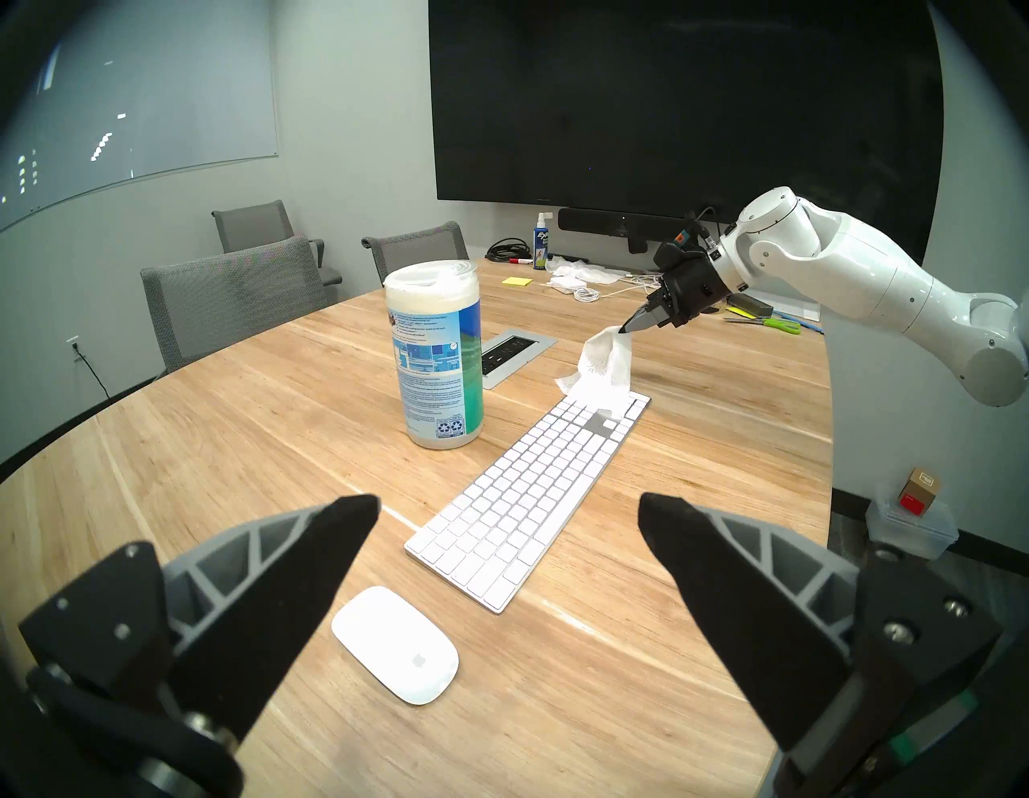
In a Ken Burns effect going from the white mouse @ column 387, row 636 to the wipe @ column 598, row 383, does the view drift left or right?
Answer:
right
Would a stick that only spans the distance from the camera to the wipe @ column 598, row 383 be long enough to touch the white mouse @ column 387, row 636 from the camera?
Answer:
yes
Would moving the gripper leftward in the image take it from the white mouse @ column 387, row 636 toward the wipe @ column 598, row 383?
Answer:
no
